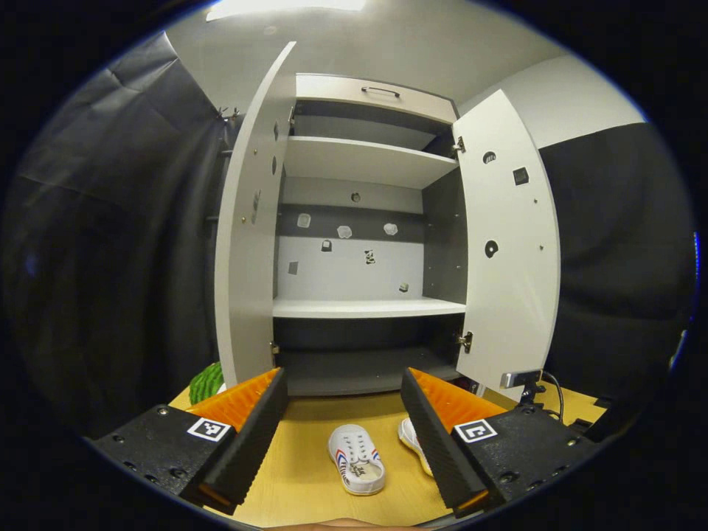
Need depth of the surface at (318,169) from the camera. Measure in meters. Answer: 0.626 m.
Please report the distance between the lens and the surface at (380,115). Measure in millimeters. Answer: 546 mm.
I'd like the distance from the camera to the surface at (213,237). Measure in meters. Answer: 0.779 m.
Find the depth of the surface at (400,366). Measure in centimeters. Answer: 54.3 cm.
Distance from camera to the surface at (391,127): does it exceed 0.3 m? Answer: Yep.
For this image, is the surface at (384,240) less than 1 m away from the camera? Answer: Yep.
